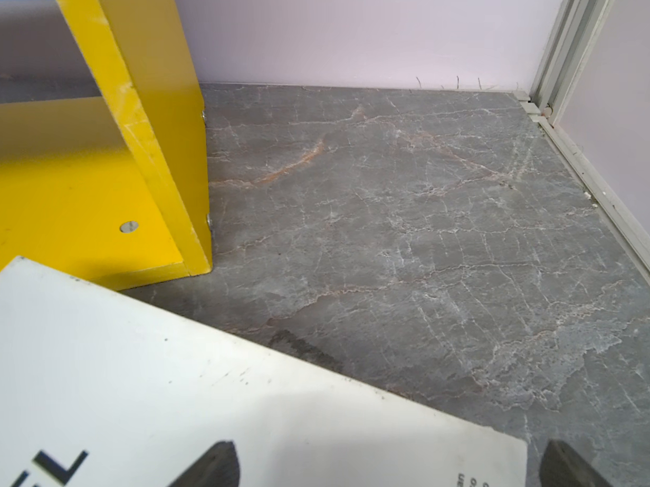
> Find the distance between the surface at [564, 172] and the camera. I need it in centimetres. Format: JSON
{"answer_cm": 28.3}
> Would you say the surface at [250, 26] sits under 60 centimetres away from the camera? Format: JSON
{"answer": true}
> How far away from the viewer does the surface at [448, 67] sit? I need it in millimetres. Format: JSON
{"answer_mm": 406}
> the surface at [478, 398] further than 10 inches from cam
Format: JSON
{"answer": false}
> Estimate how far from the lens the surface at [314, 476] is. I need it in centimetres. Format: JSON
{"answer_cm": 11.2}
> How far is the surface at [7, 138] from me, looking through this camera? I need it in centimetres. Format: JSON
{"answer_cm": 30.7}
